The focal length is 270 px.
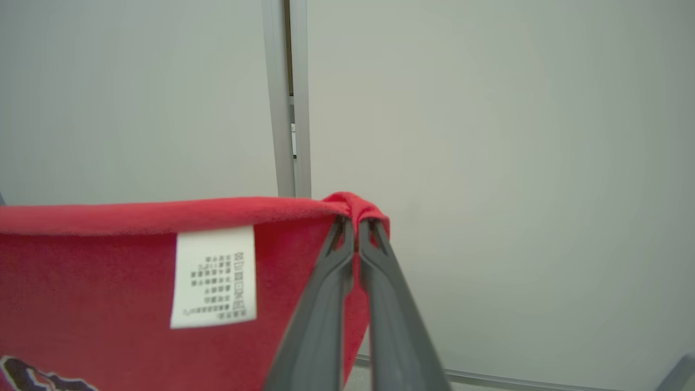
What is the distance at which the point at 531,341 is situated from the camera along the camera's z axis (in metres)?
0.665

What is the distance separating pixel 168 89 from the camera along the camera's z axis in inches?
23.16

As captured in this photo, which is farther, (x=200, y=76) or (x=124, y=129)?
(x=124, y=129)

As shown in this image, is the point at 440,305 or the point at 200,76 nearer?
the point at 200,76

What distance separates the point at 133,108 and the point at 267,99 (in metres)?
0.340

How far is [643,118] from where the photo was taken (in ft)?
1.521

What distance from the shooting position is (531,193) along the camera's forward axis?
54.0 cm

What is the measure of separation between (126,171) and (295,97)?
1.650 feet

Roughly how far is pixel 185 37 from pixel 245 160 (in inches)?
10.84

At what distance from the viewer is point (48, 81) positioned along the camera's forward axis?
24.79 inches

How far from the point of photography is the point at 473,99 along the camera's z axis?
49.8cm

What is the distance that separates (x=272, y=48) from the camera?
525mm

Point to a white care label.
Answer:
[214,276]

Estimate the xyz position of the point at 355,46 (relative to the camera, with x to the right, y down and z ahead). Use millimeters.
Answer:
(16, -272, 497)

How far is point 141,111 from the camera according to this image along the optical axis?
61.6 cm

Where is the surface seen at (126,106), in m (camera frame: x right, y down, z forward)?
(-0.519, -0.204, 0.619)

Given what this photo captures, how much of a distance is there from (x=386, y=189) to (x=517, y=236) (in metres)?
0.301

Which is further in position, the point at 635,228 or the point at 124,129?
the point at 124,129
